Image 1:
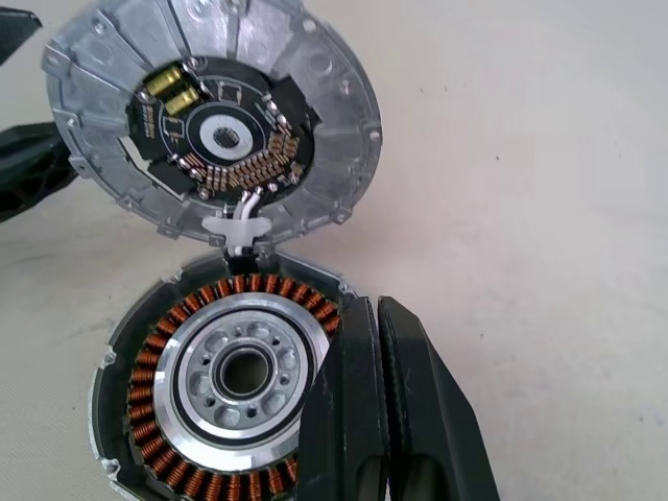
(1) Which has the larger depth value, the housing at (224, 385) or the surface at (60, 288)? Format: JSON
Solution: {"result": "surface at (60, 288)"}
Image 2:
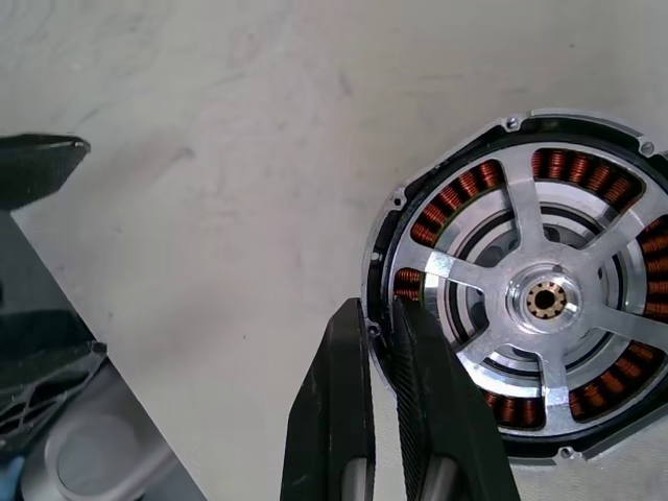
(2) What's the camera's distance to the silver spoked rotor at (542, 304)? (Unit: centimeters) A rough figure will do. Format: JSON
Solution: {"result_cm": 9}
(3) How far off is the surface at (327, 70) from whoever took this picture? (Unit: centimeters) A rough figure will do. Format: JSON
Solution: {"result_cm": 17}
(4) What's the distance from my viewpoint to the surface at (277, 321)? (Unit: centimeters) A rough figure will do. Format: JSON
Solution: {"result_cm": 16}
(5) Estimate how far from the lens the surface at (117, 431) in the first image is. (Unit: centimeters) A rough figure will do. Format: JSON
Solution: {"result_cm": 13}
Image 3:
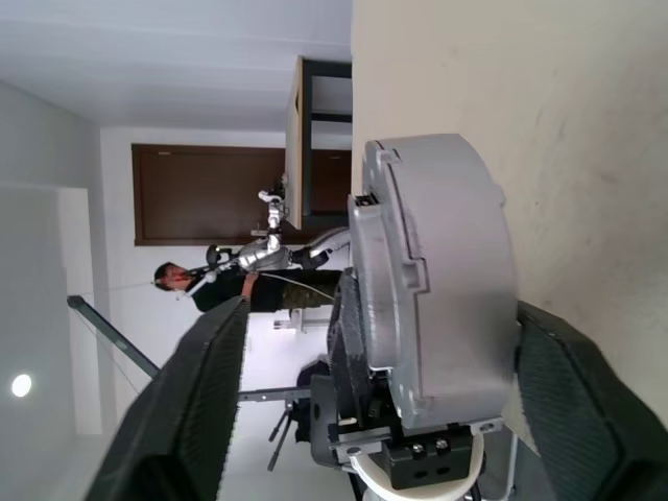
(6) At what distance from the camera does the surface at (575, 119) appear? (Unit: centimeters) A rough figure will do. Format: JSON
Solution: {"result_cm": 18}
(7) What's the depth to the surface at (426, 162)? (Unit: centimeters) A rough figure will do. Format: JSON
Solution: {"result_cm": 9}
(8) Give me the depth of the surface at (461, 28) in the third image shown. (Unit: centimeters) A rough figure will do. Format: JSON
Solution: {"result_cm": 27}
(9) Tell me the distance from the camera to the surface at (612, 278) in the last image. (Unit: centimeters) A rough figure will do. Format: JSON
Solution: {"result_cm": 17}
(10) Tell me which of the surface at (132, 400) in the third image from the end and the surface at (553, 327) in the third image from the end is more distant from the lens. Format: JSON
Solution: {"result": "surface at (553, 327) in the third image from the end"}
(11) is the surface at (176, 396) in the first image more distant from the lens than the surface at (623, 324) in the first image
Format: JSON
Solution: {"result": false}
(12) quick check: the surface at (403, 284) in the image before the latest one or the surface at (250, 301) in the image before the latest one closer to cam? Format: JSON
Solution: {"result": "surface at (403, 284) in the image before the latest one"}
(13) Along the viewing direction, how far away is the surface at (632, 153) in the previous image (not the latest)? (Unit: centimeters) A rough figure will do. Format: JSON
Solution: {"result_cm": 9}
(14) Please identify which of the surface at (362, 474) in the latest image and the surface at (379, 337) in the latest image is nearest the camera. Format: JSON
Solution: {"result": "surface at (379, 337) in the latest image"}
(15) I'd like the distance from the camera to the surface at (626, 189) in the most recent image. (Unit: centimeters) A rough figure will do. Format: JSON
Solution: {"result_cm": 16}
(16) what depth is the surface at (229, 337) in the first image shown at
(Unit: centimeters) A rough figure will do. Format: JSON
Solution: {"result_cm": 14}
